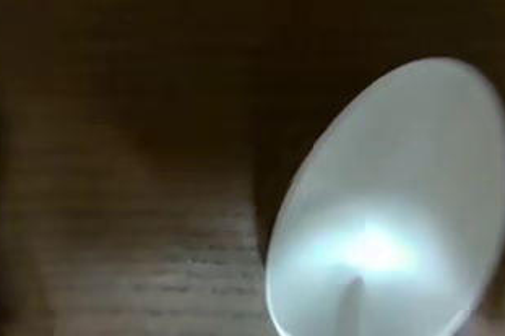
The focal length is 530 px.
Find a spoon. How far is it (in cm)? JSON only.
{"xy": [391, 229], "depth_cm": 8.8}
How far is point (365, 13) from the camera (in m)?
0.081
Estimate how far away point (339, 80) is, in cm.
8.6
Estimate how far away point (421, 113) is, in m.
0.086
